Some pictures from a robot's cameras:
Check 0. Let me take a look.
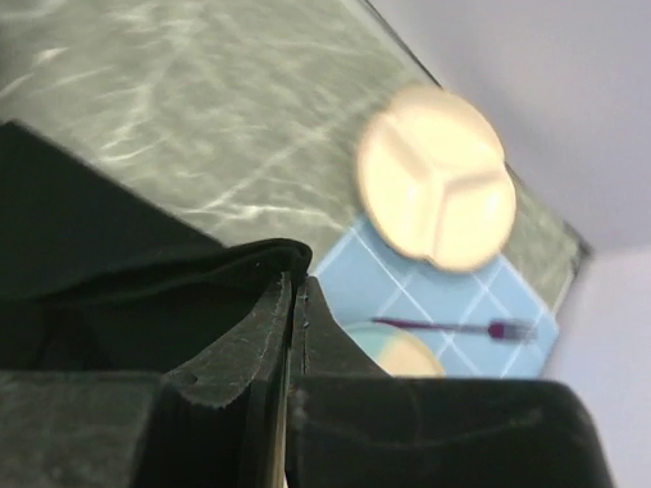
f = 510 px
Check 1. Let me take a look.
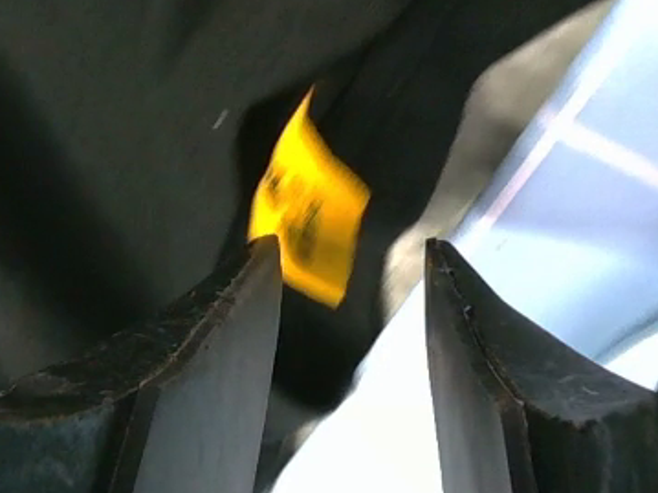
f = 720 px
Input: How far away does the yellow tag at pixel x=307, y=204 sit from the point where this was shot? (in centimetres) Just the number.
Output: 15.3
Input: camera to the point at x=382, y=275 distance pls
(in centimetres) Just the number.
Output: 20.1
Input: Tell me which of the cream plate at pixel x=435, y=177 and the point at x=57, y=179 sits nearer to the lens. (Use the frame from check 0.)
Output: point at x=57, y=179
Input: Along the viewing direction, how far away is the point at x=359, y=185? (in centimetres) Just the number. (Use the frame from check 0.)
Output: 52.4
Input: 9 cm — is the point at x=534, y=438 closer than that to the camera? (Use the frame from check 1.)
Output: Yes.
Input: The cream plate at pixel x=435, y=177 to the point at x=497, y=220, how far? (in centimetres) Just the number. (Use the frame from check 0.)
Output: 9.5
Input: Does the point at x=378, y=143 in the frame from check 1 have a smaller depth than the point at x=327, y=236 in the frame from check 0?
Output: Yes.
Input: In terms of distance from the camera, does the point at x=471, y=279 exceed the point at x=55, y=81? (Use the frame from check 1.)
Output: No.
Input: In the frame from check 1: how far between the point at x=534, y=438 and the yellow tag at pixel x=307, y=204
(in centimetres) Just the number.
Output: 11.0
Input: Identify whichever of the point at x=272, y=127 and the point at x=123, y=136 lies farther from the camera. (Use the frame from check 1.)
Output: point at x=123, y=136
